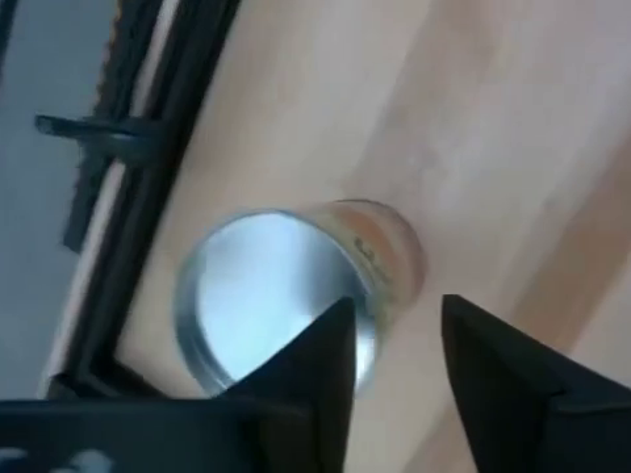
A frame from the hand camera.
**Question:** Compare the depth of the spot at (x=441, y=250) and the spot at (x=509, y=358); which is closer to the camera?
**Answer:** the spot at (x=509, y=358)

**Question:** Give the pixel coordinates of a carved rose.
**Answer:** I'd need a view that shows the carved rose, and this one doesn't.

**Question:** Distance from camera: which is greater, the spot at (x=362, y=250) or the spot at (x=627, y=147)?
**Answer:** the spot at (x=627, y=147)

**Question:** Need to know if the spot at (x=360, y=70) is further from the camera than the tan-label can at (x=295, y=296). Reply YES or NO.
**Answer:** YES

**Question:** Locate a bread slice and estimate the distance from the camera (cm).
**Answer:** I can't find the bread slice in this picture.

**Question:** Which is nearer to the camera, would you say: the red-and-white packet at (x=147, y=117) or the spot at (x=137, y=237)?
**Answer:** I can't answer that: there isn't a red-and-white packet in the photo.

